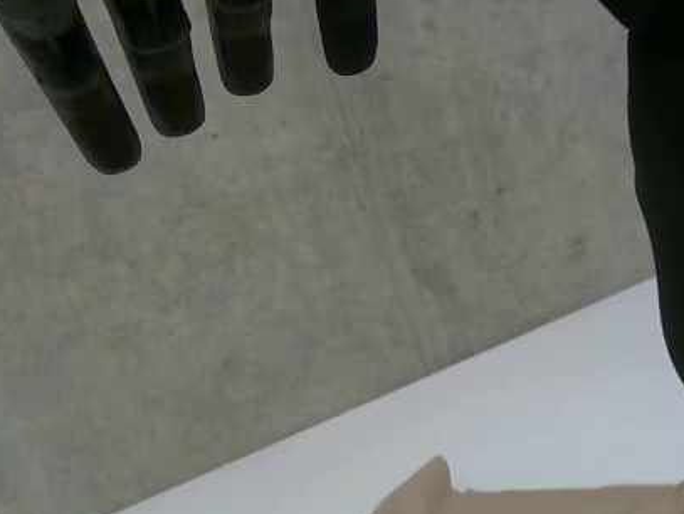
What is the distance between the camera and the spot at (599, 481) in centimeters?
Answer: Somewhere near 44 cm.
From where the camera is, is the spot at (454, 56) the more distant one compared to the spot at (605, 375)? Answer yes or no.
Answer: Yes
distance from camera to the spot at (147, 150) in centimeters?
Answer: I'd estimate 64 cm.
